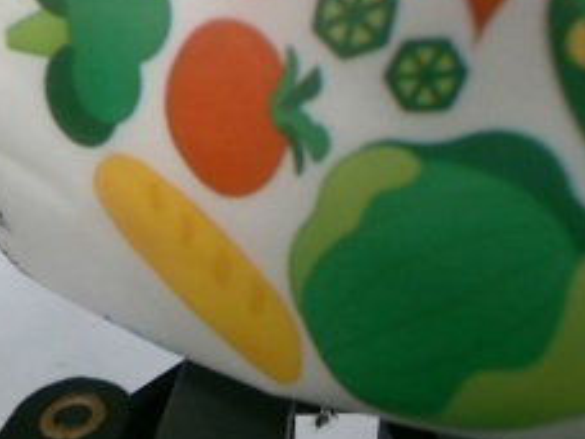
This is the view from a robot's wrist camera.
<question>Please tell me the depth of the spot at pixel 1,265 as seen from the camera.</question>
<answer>The camera is 27 centimeters from the spot at pixel 1,265.</answer>
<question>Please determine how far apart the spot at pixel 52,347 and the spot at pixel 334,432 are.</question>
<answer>12 centimeters or so.</answer>
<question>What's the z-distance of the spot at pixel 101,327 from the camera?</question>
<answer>23 centimeters from the camera.</answer>
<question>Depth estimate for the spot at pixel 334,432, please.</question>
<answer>About 17 centimeters.</answer>
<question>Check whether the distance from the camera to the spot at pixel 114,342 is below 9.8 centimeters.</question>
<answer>no</answer>
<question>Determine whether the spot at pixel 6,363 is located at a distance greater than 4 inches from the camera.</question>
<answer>yes</answer>
